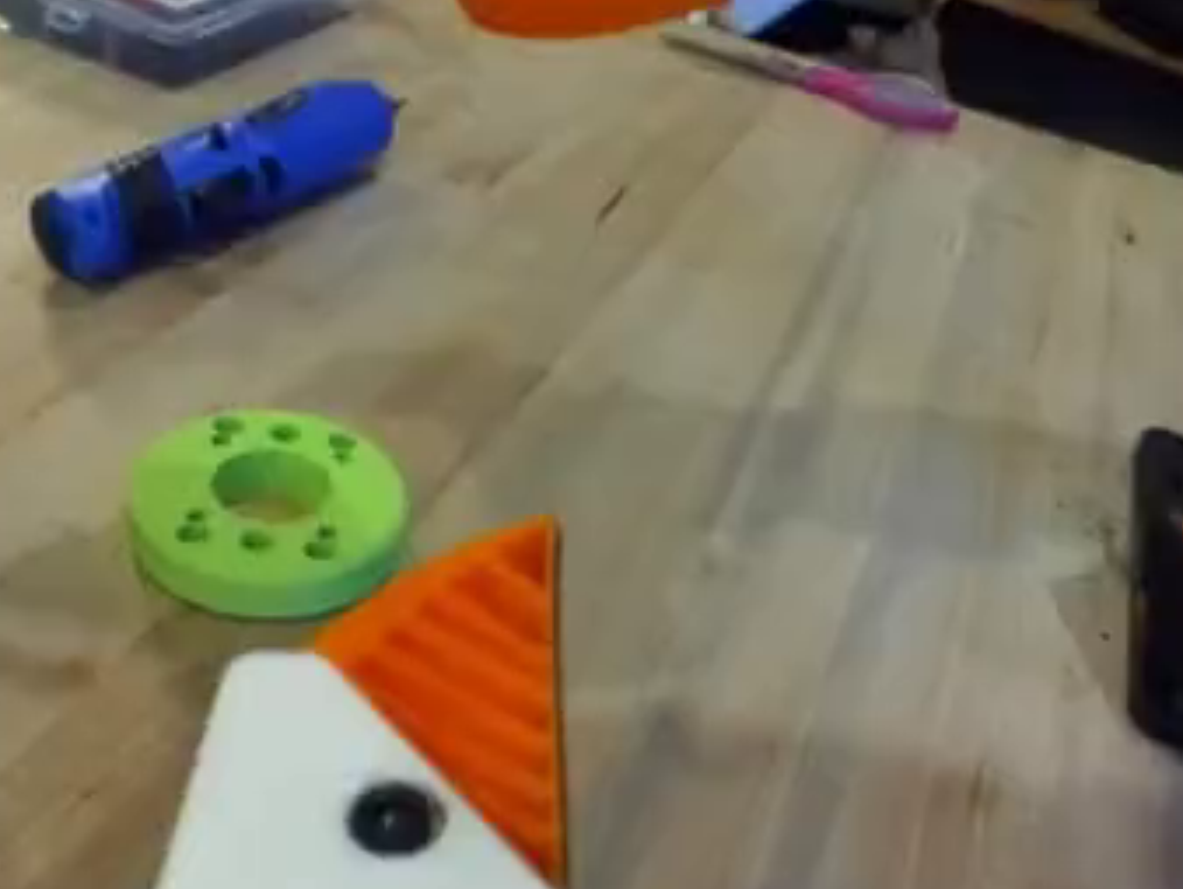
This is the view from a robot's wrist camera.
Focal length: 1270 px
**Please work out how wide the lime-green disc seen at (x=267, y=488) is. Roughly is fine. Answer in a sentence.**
I'd put it at 85 millimetres.

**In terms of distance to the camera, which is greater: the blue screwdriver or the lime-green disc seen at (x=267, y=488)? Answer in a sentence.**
The blue screwdriver sits farther back.

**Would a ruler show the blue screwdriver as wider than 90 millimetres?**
No.

